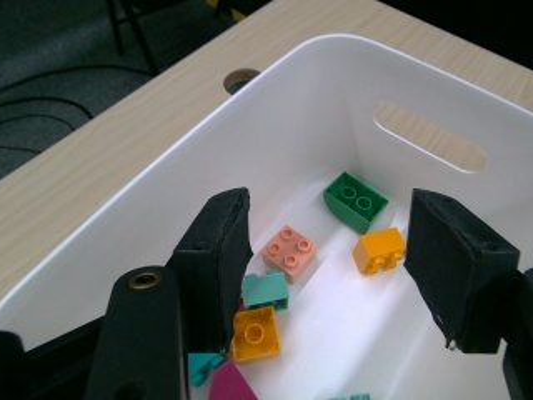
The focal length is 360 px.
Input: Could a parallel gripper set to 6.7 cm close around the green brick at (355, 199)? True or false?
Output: true
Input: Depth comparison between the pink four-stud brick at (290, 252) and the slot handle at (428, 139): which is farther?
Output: slot handle
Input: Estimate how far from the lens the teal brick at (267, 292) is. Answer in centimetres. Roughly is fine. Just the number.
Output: 25
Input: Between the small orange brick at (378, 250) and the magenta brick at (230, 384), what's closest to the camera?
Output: magenta brick
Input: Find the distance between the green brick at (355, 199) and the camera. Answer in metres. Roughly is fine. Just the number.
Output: 0.31
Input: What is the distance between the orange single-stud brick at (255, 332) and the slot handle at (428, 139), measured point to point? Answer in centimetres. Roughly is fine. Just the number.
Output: 26
